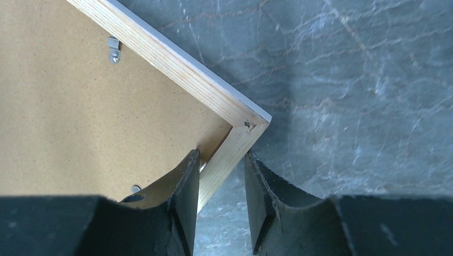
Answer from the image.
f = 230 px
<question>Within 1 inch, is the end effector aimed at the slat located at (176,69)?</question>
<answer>nope</answer>
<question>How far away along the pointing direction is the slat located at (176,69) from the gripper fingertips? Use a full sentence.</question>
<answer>For the fingertips to be even with the slat located at (176,69), the arm must advance 1.2 inches.</answer>
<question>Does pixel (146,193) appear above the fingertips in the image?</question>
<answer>Nope.</answer>
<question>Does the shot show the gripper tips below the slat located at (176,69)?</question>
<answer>Yep.</answer>
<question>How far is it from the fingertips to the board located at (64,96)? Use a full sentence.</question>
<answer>The distance separating the board located at (64,96) from the fingertips is 4.8 inches.</answer>
